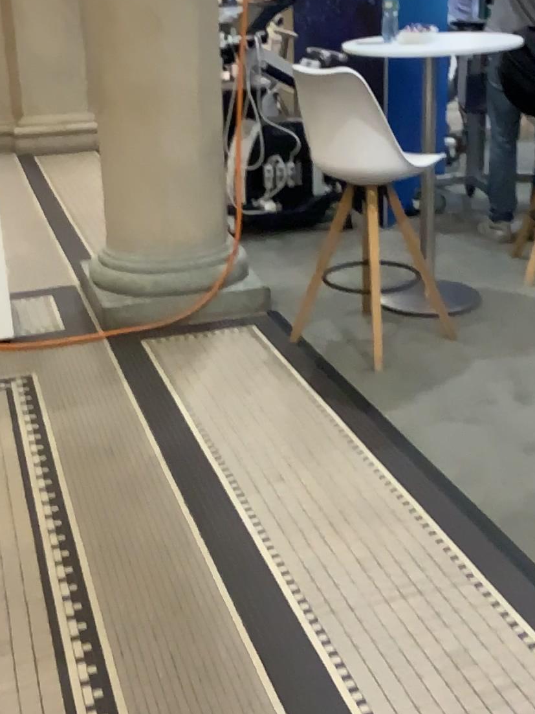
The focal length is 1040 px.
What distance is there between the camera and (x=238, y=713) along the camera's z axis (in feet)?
7.07

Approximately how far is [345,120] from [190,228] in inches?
39.2

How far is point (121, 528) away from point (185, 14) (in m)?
2.17

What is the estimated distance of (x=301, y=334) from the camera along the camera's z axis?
13.7 ft

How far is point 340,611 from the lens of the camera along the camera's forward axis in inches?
97.2

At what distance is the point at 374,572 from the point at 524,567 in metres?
0.37

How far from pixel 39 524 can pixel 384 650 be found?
104 cm

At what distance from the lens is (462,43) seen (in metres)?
3.92

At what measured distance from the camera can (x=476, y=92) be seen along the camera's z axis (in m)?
4.53

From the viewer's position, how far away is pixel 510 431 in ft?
10.9

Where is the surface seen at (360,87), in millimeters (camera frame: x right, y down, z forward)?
(322, -937, 3566)

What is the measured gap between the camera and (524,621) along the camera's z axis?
94.7 inches

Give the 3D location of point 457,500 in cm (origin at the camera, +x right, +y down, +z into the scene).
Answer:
(52, 39, 293)

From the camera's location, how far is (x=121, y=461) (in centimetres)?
320

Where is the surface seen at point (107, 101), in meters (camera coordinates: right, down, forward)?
(-0.63, -1.01, 4.05)

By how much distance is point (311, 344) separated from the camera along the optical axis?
4.06 meters
